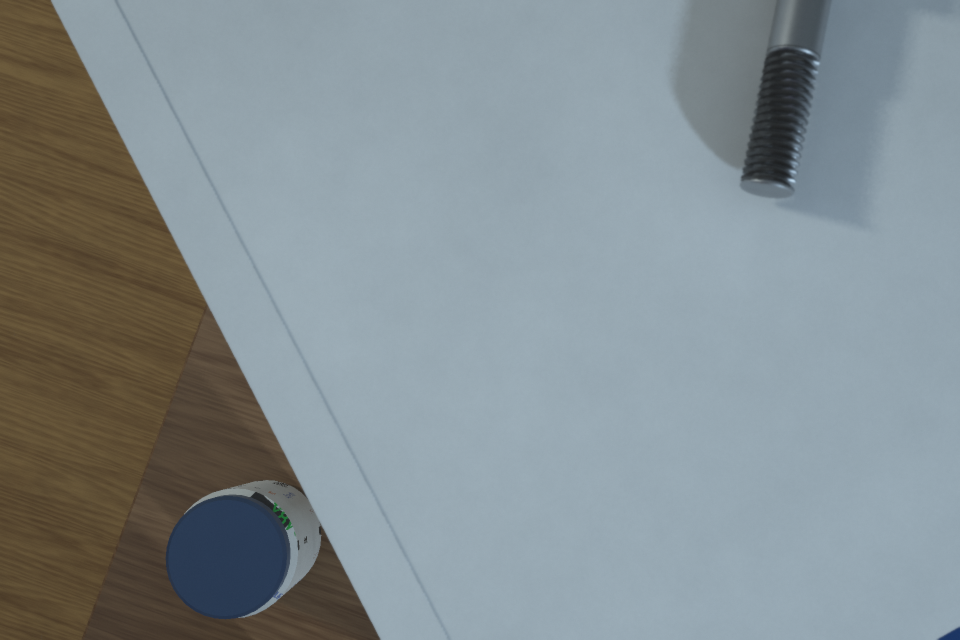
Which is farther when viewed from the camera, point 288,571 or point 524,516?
point 288,571

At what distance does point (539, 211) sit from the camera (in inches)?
9.32

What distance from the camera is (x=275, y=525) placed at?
0.56m

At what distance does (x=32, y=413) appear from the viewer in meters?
1.48

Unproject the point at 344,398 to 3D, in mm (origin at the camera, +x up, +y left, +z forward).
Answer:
(-17, 30, 232)

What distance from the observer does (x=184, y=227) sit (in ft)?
0.77

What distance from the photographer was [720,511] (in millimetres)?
230

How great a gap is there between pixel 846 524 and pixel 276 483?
18.57 inches

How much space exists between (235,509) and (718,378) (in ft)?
1.26

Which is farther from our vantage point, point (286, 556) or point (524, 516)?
point (286, 556)

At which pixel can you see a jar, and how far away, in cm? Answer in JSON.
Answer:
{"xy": [242, 548], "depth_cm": 55.7}

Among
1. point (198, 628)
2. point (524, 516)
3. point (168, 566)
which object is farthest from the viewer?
point (198, 628)

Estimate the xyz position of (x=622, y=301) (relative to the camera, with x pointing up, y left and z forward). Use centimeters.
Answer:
(0.4, -3.2, 23.5)

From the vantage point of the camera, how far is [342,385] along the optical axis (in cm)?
23.3

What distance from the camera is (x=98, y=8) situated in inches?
9.47

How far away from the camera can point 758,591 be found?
22.8cm

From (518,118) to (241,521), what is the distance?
0.38 meters
